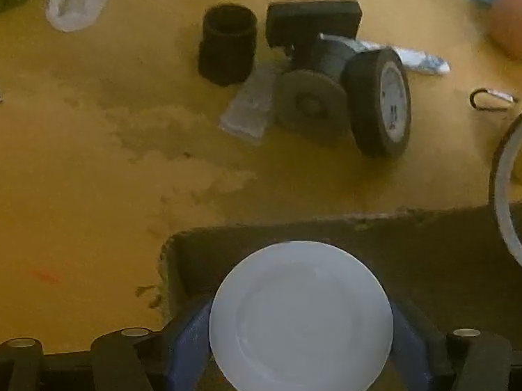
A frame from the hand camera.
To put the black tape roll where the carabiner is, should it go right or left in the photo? right
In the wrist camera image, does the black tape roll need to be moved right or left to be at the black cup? left
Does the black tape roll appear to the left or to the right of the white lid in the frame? right
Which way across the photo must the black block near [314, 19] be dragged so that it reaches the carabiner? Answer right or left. right
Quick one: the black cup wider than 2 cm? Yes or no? Yes
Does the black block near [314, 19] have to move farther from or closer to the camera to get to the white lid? closer
